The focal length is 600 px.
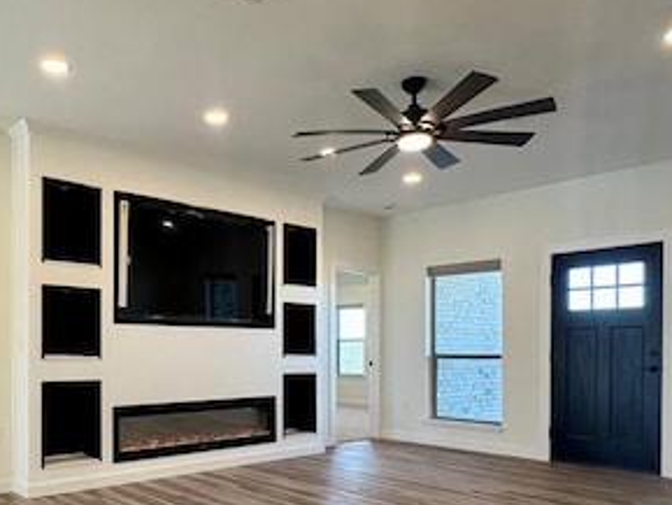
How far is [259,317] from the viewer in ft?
20.7

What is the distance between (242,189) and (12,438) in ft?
11.1

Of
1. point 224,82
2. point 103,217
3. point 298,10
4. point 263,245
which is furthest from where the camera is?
point 263,245

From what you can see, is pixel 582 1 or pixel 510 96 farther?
pixel 510 96

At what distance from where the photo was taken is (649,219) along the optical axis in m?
6.62

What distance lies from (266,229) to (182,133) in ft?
5.77

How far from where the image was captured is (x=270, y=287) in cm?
648

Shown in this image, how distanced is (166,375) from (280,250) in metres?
2.00

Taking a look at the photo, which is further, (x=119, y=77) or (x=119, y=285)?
(x=119, y=285)

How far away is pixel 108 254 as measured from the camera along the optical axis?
4.99 meters

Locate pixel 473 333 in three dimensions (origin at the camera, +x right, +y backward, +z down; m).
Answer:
(1.54, -7.58, 1.05)

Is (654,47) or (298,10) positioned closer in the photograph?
(298,10)

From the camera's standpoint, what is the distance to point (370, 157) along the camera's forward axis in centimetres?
588

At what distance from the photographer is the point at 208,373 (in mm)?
5678

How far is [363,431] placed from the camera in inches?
321

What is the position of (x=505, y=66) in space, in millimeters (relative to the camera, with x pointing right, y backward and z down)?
(970, -4293, -1096)

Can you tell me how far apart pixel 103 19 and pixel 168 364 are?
3.06m

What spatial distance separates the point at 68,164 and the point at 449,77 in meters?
2.97

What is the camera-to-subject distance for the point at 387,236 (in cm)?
849

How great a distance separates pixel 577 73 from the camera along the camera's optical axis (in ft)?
14.8

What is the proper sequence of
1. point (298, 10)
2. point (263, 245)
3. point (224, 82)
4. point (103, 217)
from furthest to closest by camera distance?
point (263, 245) > point (103, 217) > point (224, 82) > point (298, 10)

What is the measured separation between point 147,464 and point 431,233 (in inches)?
183

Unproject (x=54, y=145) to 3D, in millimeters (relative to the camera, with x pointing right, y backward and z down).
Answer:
(-2343, -4763, -874)
